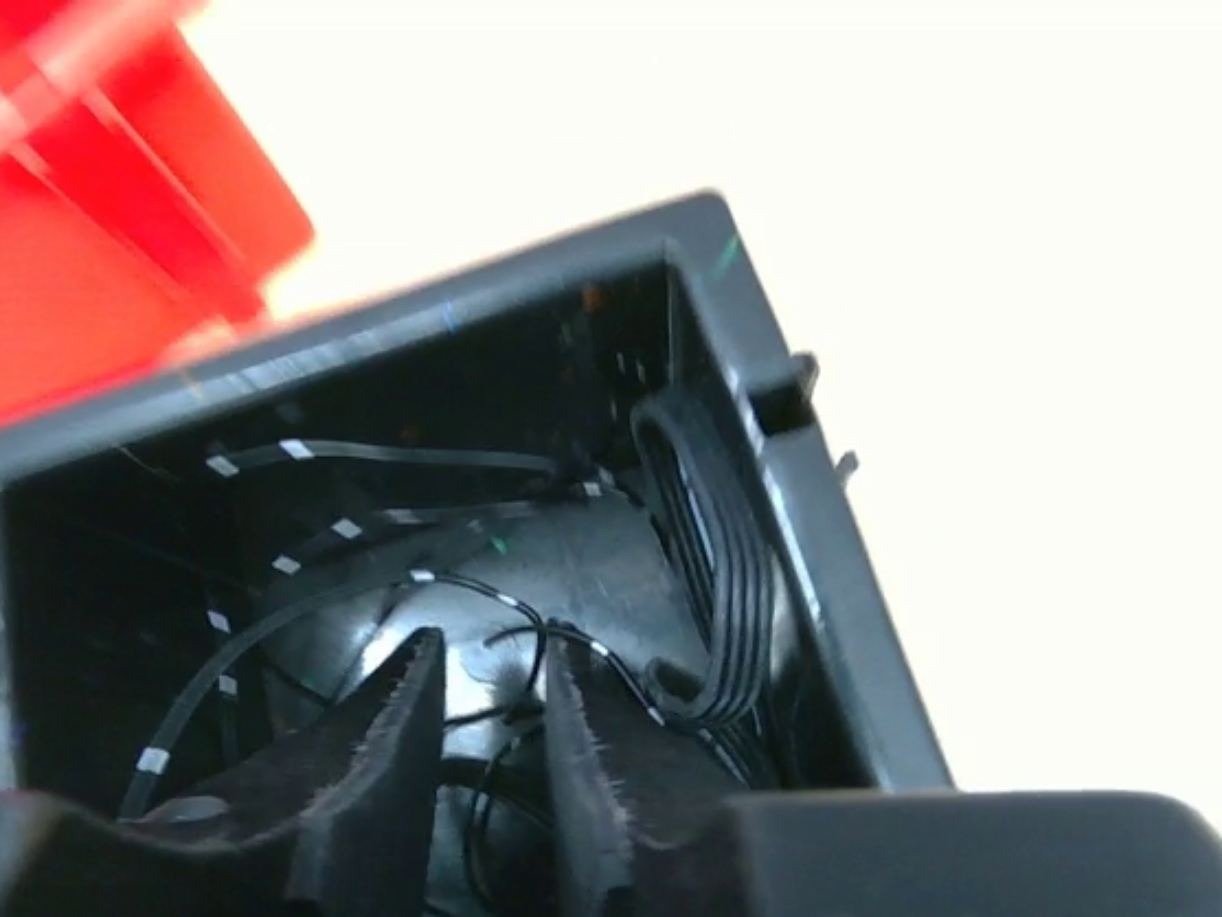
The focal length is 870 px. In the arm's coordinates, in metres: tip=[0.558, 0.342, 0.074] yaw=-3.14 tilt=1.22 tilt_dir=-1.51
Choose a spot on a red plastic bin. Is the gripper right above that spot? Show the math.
Red plastic bin: pixel (49, 198)
Where the gripper would land: (523, 675)
Gap right in the image ≈ -0.076 m
Gap up in the image ≈ 0.079 m
Image right, in the arm's axes = (cos(yaw), sin(yaw)) = (cos(-3.14), sin(-3.14)) = (-1.000, -0.002)
Image up, in the arm's axes = (-sin(yaw), cos(yaw)) = (0.002, -1.000)
Move = gap right × image right + gap up × image up = -0.076 × (-1.000, -0.002) + 0.079 × (0.002, -1.000) = (0.076, -0.079) m
Goal = tip + move = (0.558, 0.342) + (0.076, -0.079) = (0.634, 0.263) m
Length of the move = √(0.076² + (-0.079)²) = 0.110 m
Lined up (within 0.02 m)? 0.110 ≥ 0.02, so no
